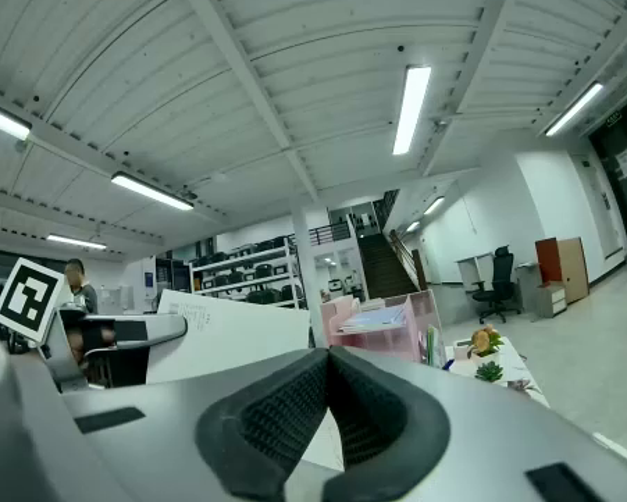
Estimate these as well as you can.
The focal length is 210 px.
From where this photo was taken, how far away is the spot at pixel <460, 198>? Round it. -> 394 cm
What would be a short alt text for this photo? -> Gripper's wide-angle view of an office with a staircase
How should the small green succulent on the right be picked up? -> Hold it gently by its base or pot, if it has one, rather than squeezing the leaves.
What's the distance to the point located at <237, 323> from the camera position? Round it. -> 24 cm
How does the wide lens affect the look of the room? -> It bends straight lines, so the ceiling beams and walls look curved and tilted.
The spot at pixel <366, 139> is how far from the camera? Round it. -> 251 cm
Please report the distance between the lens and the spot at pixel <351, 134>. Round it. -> 231 cm
